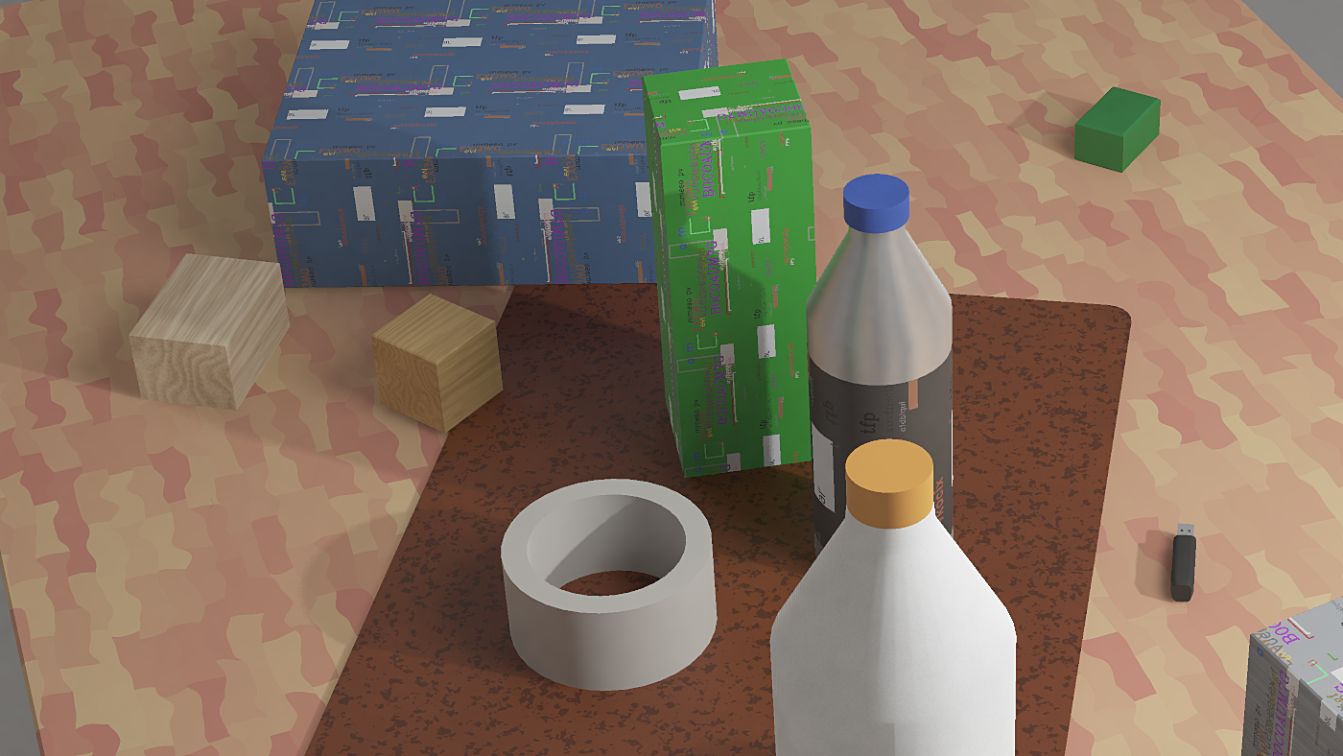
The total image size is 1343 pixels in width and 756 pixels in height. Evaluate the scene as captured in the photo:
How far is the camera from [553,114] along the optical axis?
1.653 m

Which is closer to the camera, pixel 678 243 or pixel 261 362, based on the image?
pixel 678 243

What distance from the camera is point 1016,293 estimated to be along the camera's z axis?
163.9cm

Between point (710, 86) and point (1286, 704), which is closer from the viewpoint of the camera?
point (1286, 704)

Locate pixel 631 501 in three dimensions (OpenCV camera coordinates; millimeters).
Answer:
(-19, 60, 1433)

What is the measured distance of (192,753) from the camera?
1.376 meters

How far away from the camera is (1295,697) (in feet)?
3.752

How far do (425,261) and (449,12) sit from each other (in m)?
0.176

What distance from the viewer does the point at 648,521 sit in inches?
56.55

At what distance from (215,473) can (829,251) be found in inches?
14.80

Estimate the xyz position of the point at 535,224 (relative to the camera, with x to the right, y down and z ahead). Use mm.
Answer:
(-76, -86, 1645)

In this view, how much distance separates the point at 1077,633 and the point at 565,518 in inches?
9.93

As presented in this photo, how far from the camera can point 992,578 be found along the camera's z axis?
143.9 cm

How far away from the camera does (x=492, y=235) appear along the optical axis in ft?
5.417

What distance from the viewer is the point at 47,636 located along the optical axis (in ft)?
4.758

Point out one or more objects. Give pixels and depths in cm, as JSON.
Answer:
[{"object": "plug", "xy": [1183, 563], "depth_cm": 142.3}, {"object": "box", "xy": [473, 140], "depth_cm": 163.5}]

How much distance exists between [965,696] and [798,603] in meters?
0.068

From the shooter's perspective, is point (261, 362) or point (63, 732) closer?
point (63, 732)
